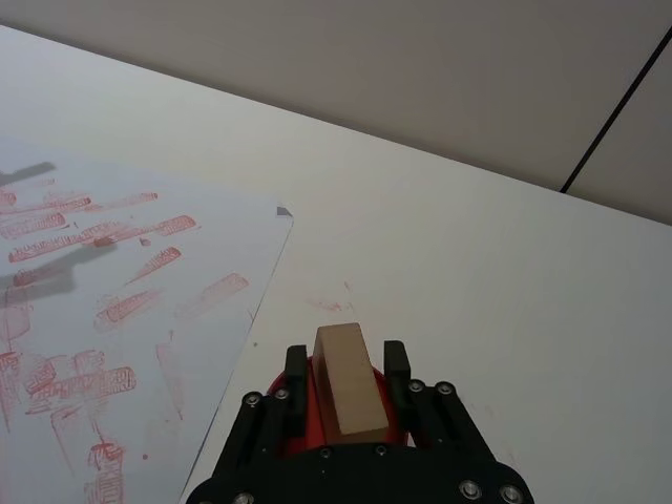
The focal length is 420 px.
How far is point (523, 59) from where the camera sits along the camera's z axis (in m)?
0.298

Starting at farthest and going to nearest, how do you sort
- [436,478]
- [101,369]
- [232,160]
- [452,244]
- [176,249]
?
[232,160] > [452,244] > [176,249] > [101,369] > [436,478]

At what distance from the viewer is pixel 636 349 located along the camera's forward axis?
25.1 cm

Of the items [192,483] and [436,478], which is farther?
[192,483]

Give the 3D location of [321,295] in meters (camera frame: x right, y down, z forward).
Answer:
(-0.007, 0.026, 0.251)

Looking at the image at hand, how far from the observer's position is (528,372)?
0.230 metres

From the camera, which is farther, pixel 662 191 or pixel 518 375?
pixel 662 191

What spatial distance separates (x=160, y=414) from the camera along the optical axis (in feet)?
0.611

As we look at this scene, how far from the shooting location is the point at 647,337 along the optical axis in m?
0.258

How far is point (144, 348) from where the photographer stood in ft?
0.678

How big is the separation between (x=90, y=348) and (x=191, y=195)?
0.413 feet

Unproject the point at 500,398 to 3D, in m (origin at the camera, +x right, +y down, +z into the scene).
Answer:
(0.088, 0.077, 0.217)

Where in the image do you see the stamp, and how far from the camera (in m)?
[347,394], 0.141 m

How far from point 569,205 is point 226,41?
33.0 cm

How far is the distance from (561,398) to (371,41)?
0.284 m

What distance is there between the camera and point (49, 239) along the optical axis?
0.806 ft

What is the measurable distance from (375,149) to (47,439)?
0.296 meters

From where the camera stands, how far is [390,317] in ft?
0.810
